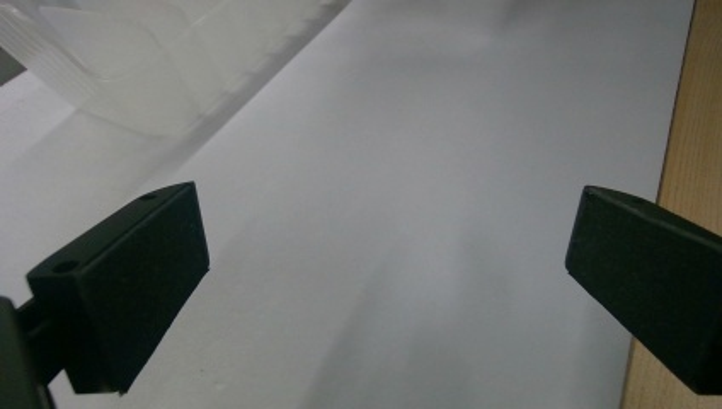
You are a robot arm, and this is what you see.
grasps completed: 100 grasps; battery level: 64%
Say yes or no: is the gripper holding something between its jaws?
no
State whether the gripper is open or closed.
open
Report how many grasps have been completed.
100 grasps
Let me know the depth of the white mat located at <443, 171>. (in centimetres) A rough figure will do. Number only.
18
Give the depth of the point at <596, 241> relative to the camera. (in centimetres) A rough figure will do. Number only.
8
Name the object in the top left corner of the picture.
a translucent plastic container
